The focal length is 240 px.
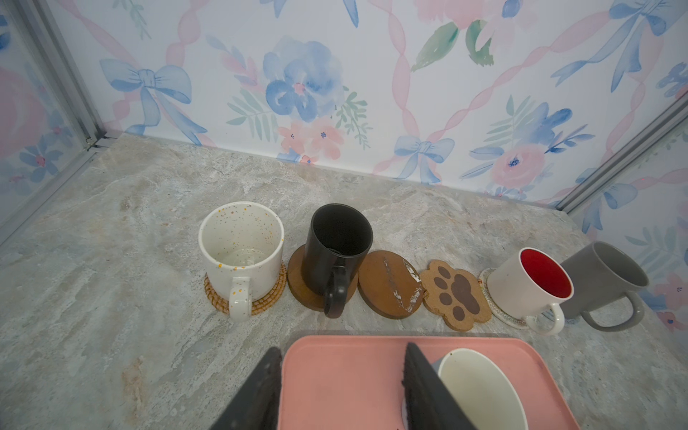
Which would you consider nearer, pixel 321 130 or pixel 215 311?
pixel 215 311

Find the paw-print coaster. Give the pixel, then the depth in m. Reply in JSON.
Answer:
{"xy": [455, 295], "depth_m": 0.401}

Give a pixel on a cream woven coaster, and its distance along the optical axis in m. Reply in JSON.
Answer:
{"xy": [497, 314], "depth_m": 0.398}

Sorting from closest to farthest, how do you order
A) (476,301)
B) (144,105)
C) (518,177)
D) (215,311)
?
1. (215,311)
2. (476,301)
3. (144,105)
4. (518,177)

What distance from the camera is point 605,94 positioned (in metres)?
0.511

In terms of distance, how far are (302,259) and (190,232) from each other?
0.569 ft

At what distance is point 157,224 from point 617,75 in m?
0.887

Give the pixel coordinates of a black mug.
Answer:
[337,246]

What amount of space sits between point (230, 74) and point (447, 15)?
386mm

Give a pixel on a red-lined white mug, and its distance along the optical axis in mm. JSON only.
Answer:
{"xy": [521, 290], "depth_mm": 365}

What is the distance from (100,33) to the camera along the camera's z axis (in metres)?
0.386

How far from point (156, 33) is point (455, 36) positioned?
0.502 meters

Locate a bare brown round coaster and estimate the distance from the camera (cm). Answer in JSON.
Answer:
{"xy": [387, 283], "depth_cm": 37.8}

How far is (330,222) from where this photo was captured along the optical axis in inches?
13.14

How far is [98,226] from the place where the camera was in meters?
0.339

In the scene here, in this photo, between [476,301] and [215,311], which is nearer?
[215,311]

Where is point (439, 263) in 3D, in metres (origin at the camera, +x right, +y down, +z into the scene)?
(0.182, 0.077, 0.436)

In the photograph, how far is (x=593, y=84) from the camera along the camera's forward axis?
1.625 ft

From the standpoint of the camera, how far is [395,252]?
17.14 inches

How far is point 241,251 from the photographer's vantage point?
0.345 m

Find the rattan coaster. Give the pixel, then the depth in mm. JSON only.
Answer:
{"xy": [264, 303], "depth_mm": 319}

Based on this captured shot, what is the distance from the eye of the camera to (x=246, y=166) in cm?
48.6

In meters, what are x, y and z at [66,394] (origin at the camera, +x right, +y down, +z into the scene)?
(-0.260, 0.157, 0.229)
